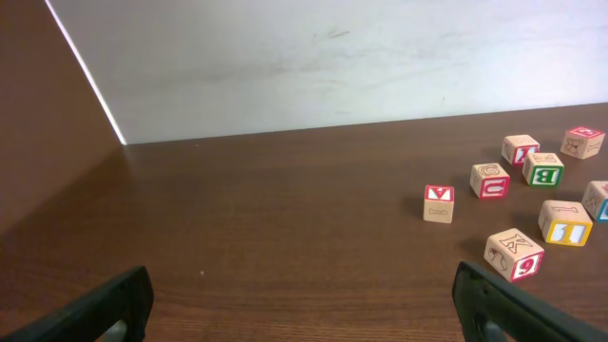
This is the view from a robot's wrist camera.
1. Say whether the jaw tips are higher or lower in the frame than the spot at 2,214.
lower
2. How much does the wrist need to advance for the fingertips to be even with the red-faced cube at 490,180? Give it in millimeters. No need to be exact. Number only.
246
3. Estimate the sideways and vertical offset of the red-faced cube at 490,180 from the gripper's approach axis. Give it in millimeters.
216 right and 93 down
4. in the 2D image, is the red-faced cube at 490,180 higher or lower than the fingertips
higher
